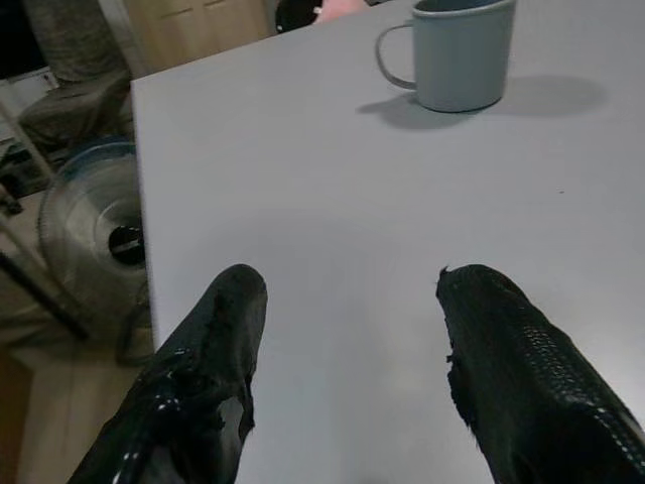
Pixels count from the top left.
[request] What distance is the spot at (473, 287) from the camera at in inches? Number only.
[reply] 3.4
[request] So how far away from us is the spot at (459, 391) in this picture in inches? Number only.
[reply] 3.5
[request] Need the farther of the spot at (353, 462) and the spot at (490, 138) from the camera.
[reply] spot at (490, 138)
[request] How far does the camera sit from the spot at (92, 151) in inches? Number only.
[reply] 35.5
[request] Depth of the spot at (217, 295) from the viewer in inches? Number only.
[reply] 3.3
[request] need distance the spot at (358, 390) to the spot at (353, 462)
(in inches) Number only.
[reply] 1.1
[request] If I'm looking through this camera, how far away is the spot at (358, 390) in inches? Number only.
[reply] 6.7
[request] how far is the spot at (217, 295) from the spot at (459, 391) in real life
(in inches) Number only.
[reply] 2.2
